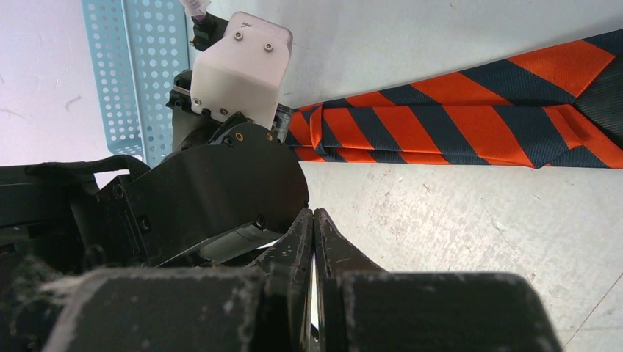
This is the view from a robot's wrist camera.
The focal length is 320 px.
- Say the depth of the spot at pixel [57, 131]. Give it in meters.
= 0.589
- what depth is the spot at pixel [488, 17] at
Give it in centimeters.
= 19.1
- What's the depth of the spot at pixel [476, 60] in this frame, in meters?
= 0.201
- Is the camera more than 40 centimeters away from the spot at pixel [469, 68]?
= No
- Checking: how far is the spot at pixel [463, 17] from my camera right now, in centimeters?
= 20.0
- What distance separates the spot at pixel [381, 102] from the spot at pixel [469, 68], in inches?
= 2.7
